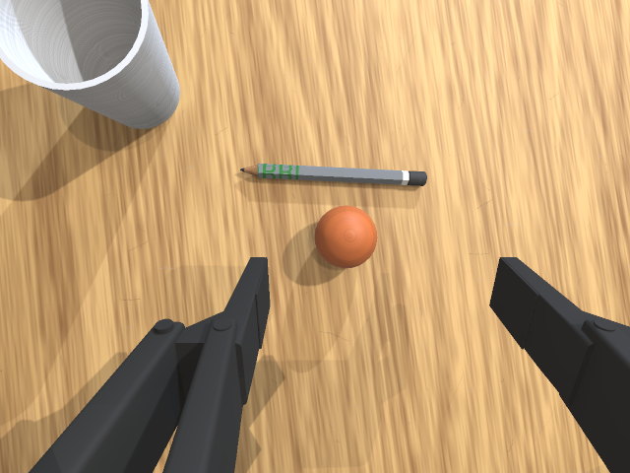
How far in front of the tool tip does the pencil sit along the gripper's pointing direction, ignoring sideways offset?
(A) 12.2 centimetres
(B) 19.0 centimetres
(A)
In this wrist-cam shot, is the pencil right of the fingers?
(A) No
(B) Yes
(A)
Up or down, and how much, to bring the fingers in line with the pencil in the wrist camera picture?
Up: 1.1 centimetres
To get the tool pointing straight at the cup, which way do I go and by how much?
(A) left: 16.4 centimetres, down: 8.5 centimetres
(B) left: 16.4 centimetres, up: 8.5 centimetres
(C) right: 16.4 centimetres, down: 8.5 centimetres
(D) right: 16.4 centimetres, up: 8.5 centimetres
(B)
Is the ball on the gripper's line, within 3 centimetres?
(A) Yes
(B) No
(A)
